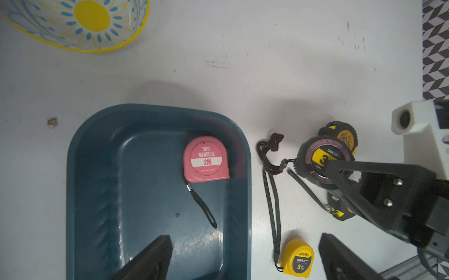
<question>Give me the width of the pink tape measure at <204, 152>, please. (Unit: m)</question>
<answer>0.059 m</answer>
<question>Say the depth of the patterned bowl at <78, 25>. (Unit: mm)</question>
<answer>About 171 mm.</answer>
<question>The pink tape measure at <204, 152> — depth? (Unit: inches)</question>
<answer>The depth is 8.3 in.</answer>
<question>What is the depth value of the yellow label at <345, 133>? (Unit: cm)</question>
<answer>29.8 cm, roughly.</answer>
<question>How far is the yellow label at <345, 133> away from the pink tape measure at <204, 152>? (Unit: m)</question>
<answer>0.265 m or so.</answer>
